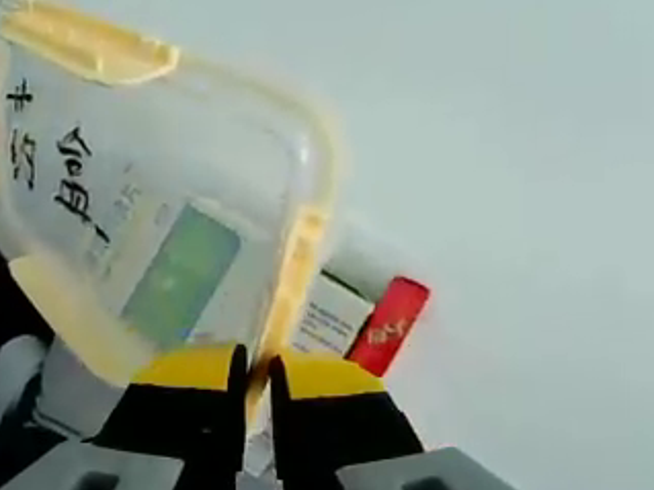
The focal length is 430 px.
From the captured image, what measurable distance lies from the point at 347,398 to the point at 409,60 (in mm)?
178

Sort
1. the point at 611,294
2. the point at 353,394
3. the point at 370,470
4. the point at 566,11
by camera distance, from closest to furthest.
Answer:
1. the point at 370,470
2. the point at 353,394
3. the point at 611,294
4. the point at 566,11

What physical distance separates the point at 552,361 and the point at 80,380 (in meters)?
0.245

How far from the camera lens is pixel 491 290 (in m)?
0.183

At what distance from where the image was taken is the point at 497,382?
176 mm

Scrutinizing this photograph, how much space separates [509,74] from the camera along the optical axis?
194 mm

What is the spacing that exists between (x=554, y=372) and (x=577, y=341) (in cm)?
1.6

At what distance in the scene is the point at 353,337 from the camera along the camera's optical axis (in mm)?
185

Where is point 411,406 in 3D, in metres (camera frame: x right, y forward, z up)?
(0.039, 0.183, -0.073)

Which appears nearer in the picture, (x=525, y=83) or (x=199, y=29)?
(x=525, y=83)

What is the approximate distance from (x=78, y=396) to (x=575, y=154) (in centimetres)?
29.3

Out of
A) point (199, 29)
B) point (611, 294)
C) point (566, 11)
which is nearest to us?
point (611, 294)

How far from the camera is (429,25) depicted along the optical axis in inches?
8.22

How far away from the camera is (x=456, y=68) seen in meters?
0.202

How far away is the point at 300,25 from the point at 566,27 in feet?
0.509

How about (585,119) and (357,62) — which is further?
(357,62)

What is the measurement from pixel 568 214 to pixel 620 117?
0.059 meters

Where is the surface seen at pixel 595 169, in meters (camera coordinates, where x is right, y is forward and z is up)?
(0.130, 0.177, 0.028)

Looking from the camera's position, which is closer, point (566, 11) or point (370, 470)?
point (370, 470)

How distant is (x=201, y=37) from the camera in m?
0.246

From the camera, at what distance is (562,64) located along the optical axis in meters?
0.187

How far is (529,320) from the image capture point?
6.96 inches

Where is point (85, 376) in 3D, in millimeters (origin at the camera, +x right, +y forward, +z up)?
(-135, 218, -83)
